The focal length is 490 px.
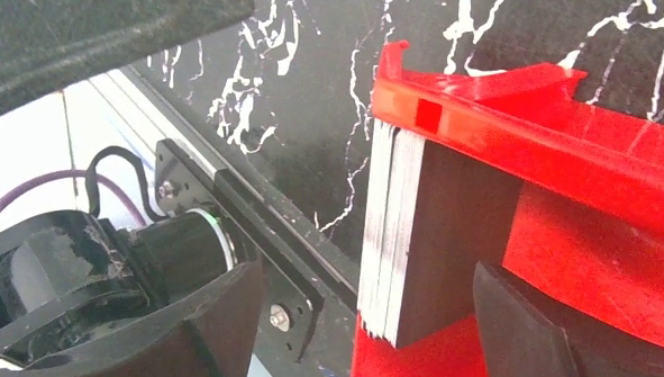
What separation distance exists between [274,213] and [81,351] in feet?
0.76

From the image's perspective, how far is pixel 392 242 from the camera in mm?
159

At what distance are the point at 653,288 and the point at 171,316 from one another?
5.84 inches

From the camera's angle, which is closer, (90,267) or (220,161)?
(90,267)

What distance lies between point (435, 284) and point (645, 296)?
0.232 feet

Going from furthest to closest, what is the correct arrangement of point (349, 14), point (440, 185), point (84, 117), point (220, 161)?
point (84, 117) > point (220, 161) > point (349, 14) > point (440, 185)

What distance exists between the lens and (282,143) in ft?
0.94

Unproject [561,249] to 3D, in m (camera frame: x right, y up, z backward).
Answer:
(0.084, -0.022, -0.172)

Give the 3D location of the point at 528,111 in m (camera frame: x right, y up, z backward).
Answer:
(0.058, 0.022, -0.140)

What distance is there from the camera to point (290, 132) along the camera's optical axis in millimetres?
280

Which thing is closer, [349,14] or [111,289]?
[349,14]

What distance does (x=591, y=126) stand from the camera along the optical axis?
14.2cm

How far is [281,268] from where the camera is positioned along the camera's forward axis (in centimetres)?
31.8

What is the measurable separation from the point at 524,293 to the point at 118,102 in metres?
0.43

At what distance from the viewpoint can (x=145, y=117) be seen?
42.3cm

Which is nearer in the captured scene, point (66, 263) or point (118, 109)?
point (66, 263)

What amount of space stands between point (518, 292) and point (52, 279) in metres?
0.25

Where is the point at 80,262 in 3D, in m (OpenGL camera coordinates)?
(-0.136, -0.041, -0.275)

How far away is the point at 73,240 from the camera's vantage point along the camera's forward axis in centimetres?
28.3

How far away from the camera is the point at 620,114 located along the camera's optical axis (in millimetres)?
148

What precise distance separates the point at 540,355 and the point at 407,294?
3.08 inches

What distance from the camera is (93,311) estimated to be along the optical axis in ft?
0.88

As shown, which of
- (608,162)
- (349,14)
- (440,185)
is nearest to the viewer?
(608,162)
